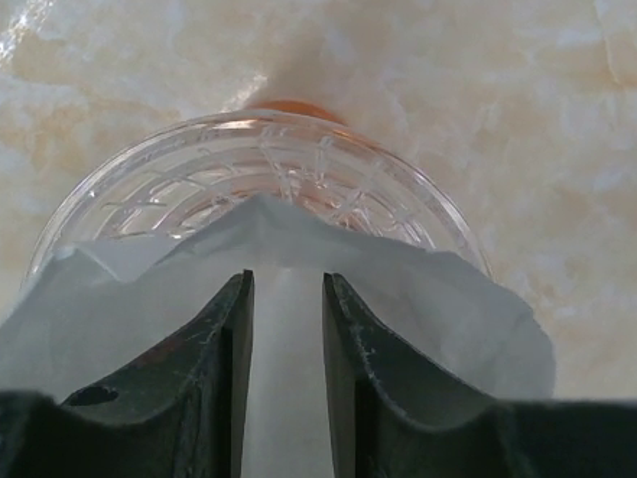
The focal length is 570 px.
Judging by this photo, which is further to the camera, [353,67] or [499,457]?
[353,67]

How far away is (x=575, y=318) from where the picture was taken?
1.156ft

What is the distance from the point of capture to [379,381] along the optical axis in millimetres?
80

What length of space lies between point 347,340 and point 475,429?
0.060 m

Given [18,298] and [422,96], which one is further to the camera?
[18,298]

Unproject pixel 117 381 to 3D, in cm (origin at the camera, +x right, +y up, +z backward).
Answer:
(-2.8, -2.0, -7.9)

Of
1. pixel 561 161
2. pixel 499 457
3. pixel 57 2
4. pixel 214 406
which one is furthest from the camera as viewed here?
pixel 561 161

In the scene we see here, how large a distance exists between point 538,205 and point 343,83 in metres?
0.134

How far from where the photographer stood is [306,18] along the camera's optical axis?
296 millimetres

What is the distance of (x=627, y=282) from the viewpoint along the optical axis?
0.347 m

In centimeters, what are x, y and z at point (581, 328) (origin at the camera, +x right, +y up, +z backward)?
(16.1, -5.5, -35.4)

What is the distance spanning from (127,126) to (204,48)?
0.061 metres

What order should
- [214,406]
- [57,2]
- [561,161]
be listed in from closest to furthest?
[214,406], [57,2], [561,161]

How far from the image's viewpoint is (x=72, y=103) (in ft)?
0.999

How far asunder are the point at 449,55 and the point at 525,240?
0.117 meters

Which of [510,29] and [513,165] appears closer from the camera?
[510,29]

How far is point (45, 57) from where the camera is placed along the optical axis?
29.7 cm

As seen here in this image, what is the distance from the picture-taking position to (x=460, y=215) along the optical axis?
12.94 inches

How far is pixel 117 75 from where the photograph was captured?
0.301 metres

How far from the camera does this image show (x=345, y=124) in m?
0.313

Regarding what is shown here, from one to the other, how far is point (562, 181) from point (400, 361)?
0.900 ft

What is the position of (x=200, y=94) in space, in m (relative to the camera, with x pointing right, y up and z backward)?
(-0.065, 0.079, -0.306)

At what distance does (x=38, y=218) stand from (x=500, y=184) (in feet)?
0.879
